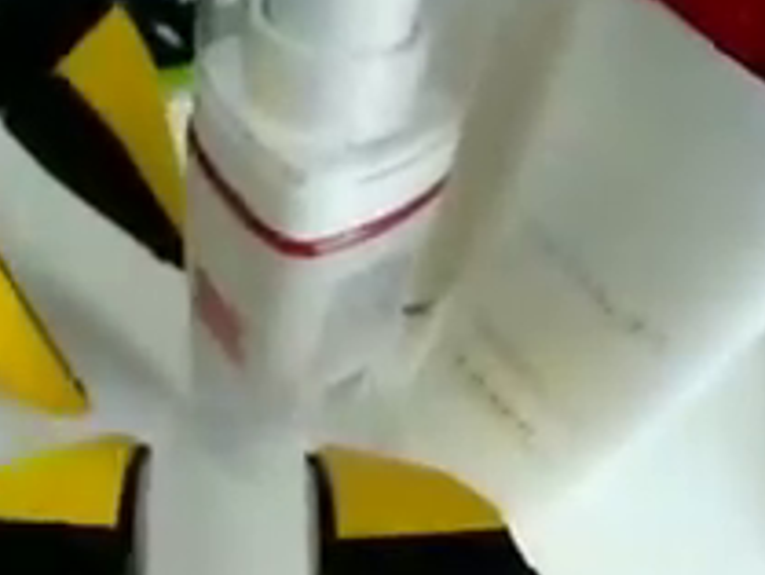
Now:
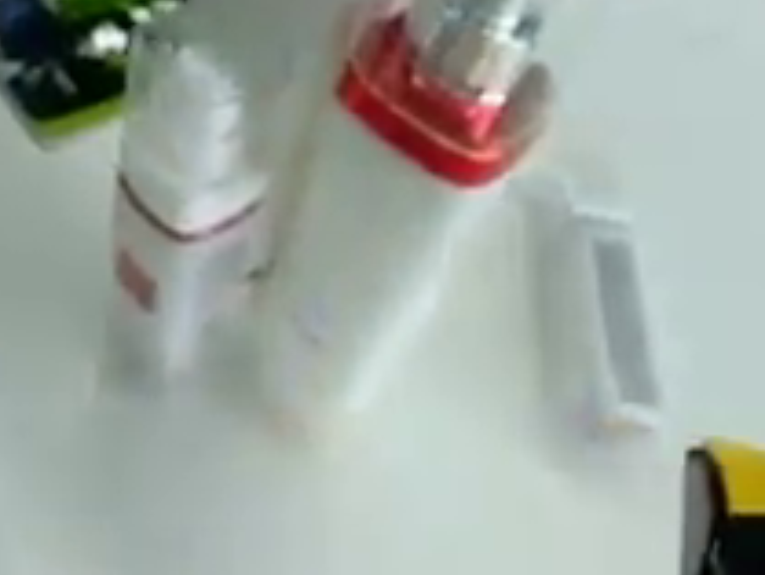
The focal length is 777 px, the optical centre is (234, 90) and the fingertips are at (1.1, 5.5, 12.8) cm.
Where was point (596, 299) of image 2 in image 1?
out of view
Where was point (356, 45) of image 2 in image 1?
out of view
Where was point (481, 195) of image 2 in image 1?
out of view
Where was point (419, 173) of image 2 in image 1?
out of view
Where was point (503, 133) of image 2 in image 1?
out of view
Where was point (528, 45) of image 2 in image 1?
out of view
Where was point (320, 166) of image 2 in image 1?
[557, 109]
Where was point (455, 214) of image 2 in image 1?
out of view
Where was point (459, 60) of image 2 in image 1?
out of view
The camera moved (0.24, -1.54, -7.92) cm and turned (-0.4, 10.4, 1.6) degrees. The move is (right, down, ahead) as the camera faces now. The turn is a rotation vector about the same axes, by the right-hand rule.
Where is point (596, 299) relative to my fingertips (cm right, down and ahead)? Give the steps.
Same point in image 1: out of view, so can't triangulate
Depth by eye ≈ 23.9 cm
Right of the camera ≈ 12.4 cm
Down from the camera ≈ 7.2 cm
Offset = (right, down, depth) − fingertips = (12.4, 7.2, 23.9) − (1.1, 5.5, 12.8) = (11.3, 1.7, 11.1) cm
Would the fingertips close on that exact spot? no
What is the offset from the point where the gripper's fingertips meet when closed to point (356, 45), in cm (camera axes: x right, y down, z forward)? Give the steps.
Same point in image 1: out of view, so can't triangulate
Depth by eye ≈ 15.3 cm
Right of the camera = (x − centre x) × depth ÷ focal length = (356 − 234) × 15.3 ÷ 777 = 2.4 cm
Down from the camera = (y − centre y) × depth ÷ focal length = (45 − 90) × 15.3 ÷ 777 = -0.9 cm
Offset = (right, down, depth) − fingertips = (2.4, -0.9, 15.3) − (1.1, 5.5, 12.8) = (1.3, -6.4, 2.5) cm
Would the fingertips close on that exact spot? no
